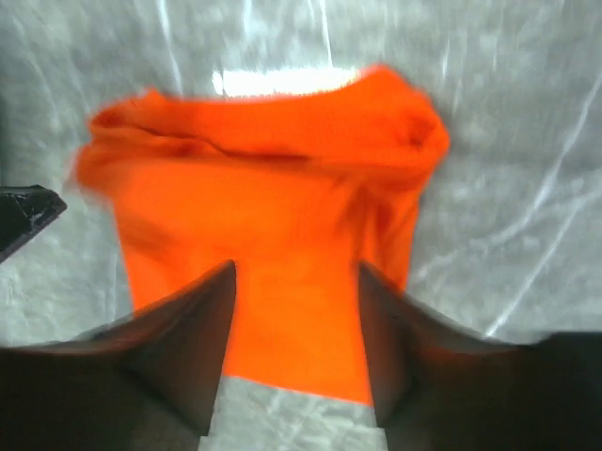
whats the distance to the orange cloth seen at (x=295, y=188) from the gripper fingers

0.081 m

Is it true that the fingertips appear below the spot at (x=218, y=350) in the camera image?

no

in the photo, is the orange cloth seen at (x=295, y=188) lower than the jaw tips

no

